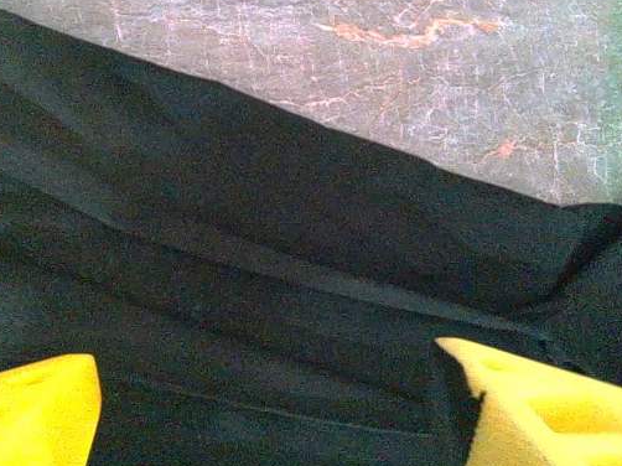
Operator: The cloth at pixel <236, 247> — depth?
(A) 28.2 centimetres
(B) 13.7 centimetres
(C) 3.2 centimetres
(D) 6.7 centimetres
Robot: A
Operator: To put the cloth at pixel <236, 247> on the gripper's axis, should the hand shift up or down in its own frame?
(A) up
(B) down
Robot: B
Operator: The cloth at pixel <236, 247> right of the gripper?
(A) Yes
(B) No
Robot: B
